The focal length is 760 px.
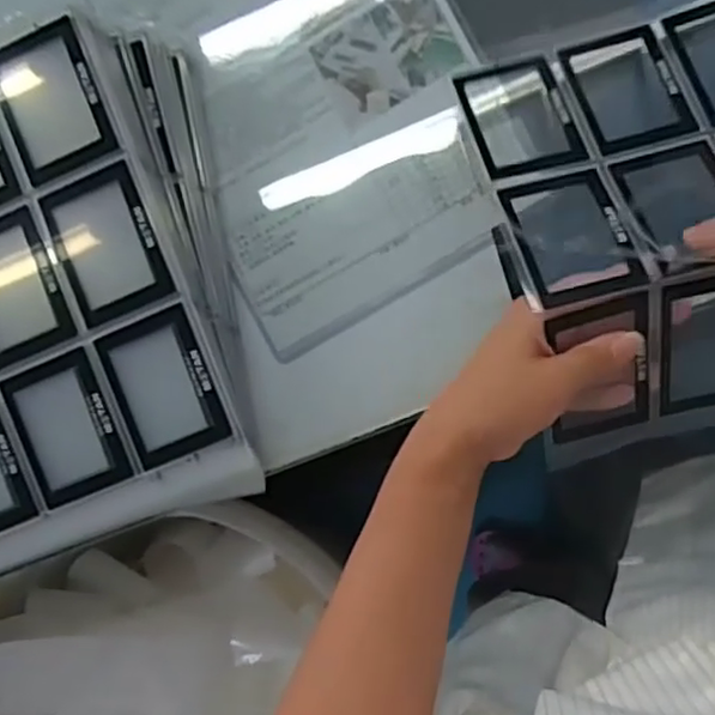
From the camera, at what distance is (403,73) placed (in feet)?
1.820

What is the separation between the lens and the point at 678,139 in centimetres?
46.7

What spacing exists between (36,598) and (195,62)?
63.5 centimetres

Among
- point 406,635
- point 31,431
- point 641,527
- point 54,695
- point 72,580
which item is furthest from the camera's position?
point 72,580

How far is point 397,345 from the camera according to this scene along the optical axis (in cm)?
53.2

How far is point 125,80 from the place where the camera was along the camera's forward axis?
53.2 cm

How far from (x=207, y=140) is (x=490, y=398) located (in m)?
0.299

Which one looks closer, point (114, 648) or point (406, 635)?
point (406, 635)

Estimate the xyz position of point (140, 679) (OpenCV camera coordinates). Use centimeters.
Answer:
(-24.6, 37.2, 83.5)

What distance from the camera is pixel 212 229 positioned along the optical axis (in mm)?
542

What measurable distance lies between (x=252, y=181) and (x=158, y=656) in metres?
0.557

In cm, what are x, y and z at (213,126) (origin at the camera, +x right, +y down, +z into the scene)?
(-9.6, -15.0, 57.2)

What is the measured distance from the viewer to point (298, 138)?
0.563 metres

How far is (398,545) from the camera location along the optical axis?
1.217 feet

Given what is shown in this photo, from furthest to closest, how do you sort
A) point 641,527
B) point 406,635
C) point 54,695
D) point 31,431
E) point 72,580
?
point 72,580, point 54,695, point 641,527, point 31,431, point 406,635

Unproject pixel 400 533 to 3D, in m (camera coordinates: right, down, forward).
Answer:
(0.022, 0.091, 0.371)

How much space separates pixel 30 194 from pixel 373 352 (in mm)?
232

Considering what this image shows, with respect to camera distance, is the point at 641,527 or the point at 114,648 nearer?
the point at 641,527

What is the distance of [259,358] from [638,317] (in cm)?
25.6

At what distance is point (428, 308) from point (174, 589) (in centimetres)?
51.4

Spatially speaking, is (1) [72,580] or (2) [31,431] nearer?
(2) [31,431]

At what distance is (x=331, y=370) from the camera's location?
0.538 meters

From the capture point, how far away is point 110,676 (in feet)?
2.726
